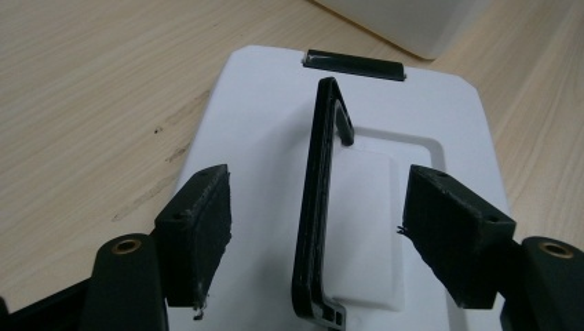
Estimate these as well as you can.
Which one's nearer, the black latch near (354, 65) or the surface at (318, 186)?
A: the black latch near (354, 65) B: the surface at (318, 186)
B
Which one's nearer, the lid near (263, 116) or the surface at (540, 155)?
A: the lid near (263, 116) B: the surface at (540, 155)
A
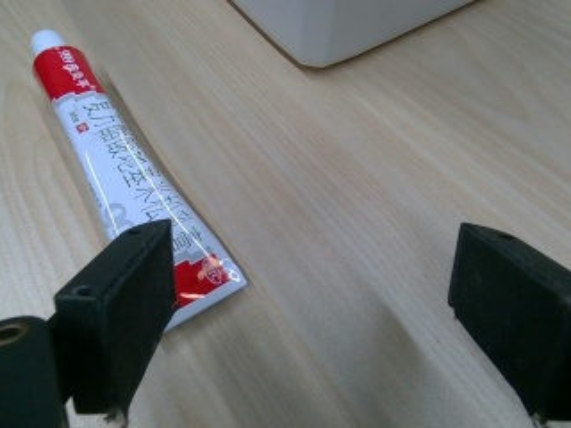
Which one's nearer, the surface at (125, 345) or the red-and-white tube near (127, 173)?
A: the red-and-white tube near (127, 173) B: the surface at (125, 345)
B
Which one's nearer, the surface at (170, 270) or the surface at (345, 391)?
A: the surface at (170, 270) B: the surface at (345, 391)
A
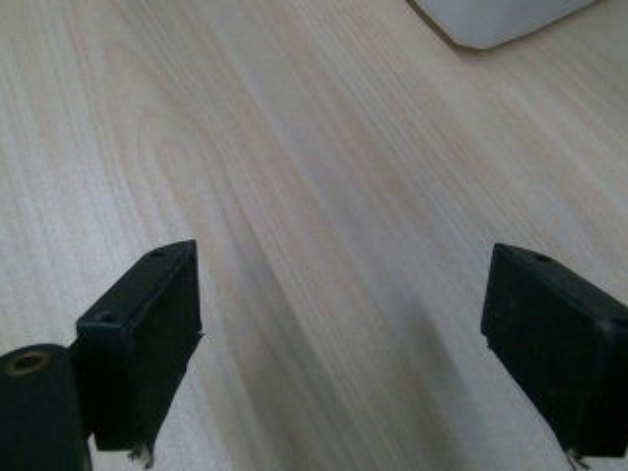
Which one's nearer, the surface at (393, 150) or the surface at (238, 397)?
A: the surface at (238, 397) B: the surface at (393, 150)
A
Which one's nearer, the surface at (48, 307) or the surface at (230, 128)?
A: the surface at (230, 128) B: the surface at (48, 307)
B
